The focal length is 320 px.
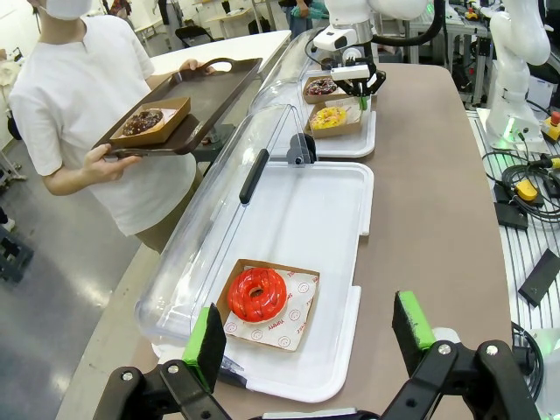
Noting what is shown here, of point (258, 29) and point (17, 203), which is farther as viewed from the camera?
point (258, 29)

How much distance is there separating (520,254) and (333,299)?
1.613ft

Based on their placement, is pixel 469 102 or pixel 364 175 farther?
pixel 469 102

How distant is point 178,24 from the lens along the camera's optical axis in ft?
12.21

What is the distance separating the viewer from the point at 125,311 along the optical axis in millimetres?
1581

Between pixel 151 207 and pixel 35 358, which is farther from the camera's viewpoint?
pixel 35 358

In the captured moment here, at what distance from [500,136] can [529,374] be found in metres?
0.73

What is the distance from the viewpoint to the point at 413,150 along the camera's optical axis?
2.178 feet

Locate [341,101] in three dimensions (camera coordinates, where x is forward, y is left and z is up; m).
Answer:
(0.794, -0.166, 0.298)

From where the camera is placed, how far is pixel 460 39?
2136 millimetres

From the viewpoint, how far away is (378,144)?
69.8cm

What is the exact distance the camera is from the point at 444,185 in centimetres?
57.9

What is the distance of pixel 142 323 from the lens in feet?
1.16

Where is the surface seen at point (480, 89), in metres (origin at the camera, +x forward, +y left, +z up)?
(2.095, -1.657, 1.019)

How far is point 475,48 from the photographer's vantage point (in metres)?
1.95

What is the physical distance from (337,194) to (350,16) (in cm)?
37.0

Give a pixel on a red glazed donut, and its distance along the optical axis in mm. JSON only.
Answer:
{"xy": [258, 293], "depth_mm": 476}

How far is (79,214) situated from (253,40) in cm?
197.6
